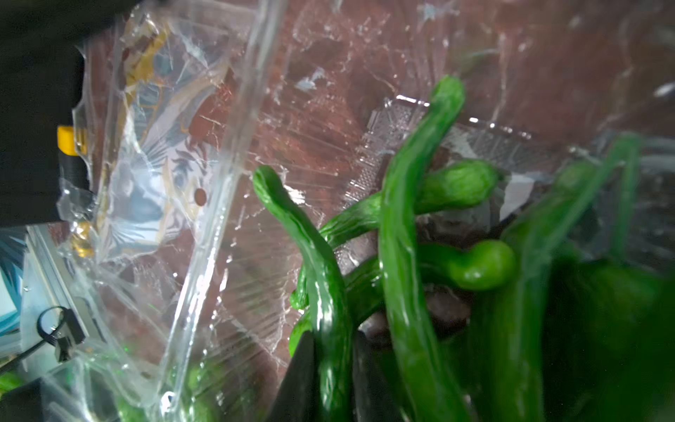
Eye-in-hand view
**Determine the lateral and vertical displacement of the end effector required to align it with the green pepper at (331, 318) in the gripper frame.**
Left: 0.0 centimetres, then up: 2.5 centimetres.

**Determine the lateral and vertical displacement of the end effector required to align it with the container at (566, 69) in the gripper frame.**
Right: 7.6 centimetres, then up: 9.1 centimetres.

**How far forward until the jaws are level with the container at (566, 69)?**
2.6 centimetres.

